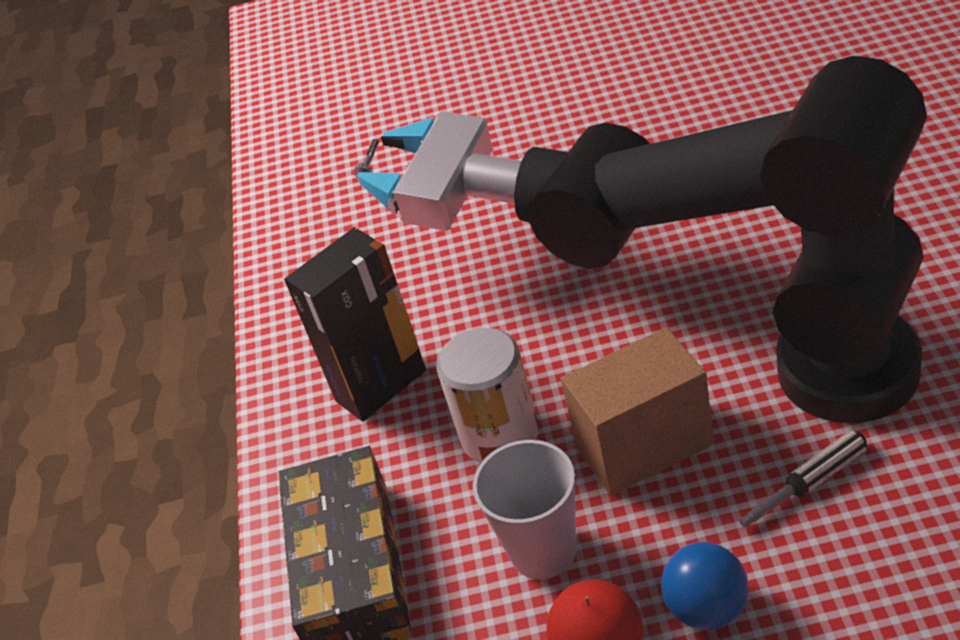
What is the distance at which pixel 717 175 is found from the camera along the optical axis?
1.019 m

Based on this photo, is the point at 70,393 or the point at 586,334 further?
the point at 70,393

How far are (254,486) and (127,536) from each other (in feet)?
4.213

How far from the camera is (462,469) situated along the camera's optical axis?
1.147 meters

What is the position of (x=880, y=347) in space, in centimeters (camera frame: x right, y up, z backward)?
(32.5, -2.2, -101.9)

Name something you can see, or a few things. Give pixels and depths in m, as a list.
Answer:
- ball (705, 586): 0.942 m
- bolt (367, 159): 1.270 m

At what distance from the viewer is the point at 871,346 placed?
3.358ft

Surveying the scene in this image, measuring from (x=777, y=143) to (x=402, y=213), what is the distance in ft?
1.381

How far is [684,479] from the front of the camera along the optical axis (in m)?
1.091

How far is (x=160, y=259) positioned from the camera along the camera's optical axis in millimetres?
2936

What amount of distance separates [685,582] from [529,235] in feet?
1.677

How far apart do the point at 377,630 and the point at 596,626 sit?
190mm

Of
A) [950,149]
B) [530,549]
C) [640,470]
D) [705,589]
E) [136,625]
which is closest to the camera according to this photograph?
[705,589]

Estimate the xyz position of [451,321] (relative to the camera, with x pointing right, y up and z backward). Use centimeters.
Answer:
(-2.9, -0.2, -128.7)

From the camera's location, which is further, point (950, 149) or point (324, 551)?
point (950, 149)

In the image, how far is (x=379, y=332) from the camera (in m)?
1.173

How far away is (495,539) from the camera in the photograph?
3.561 ft

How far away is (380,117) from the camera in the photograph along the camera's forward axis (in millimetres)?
1572
